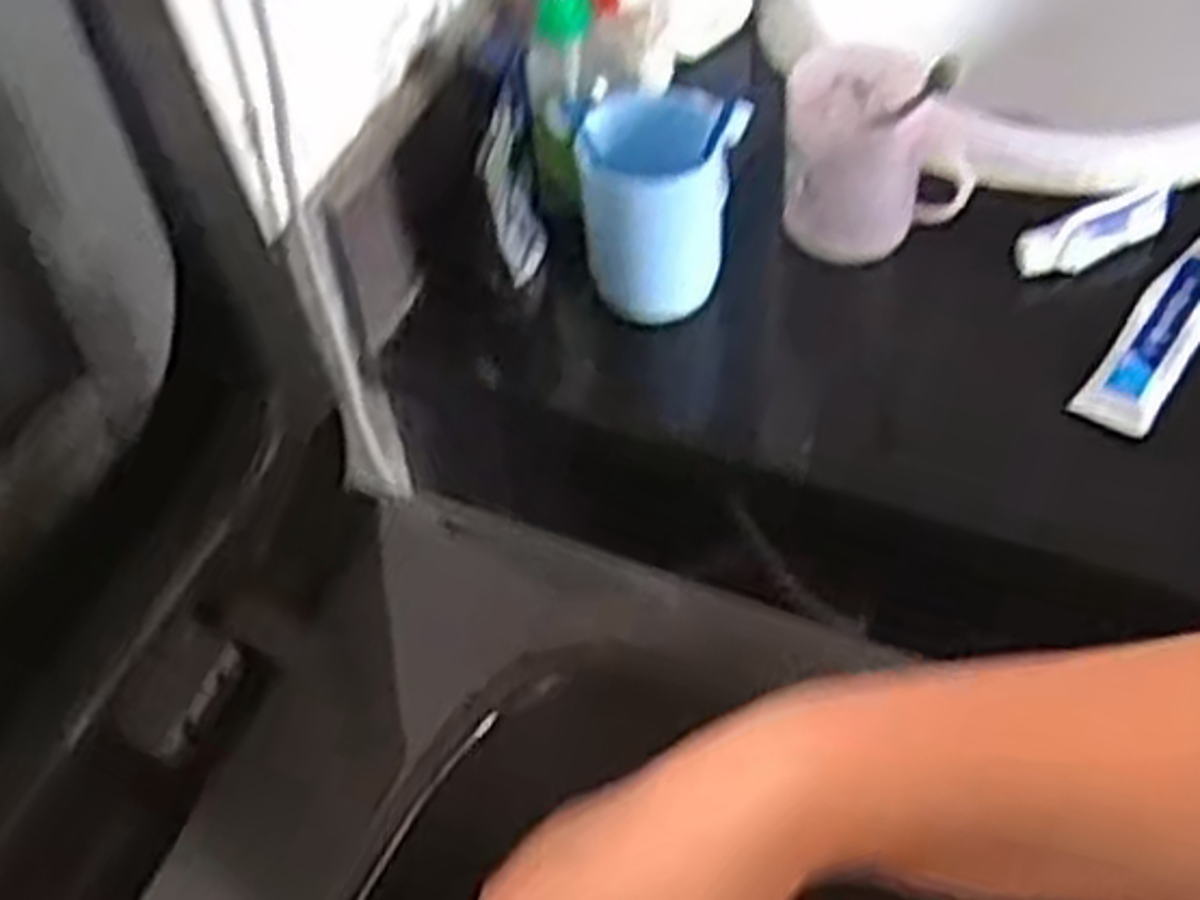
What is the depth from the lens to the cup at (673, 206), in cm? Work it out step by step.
Edge pixels: (666, 86), (665, 329)
Real span parallel to the image plane ≈ 14.3 cm
Span in pixels = √((666 - 665)² + (329 - 86)²) = 243 px
Focal length ≈ 1520 px
Depth = focal length × real span / span in pixels = 1520 × 14.3 / 243 = 89.4 cm
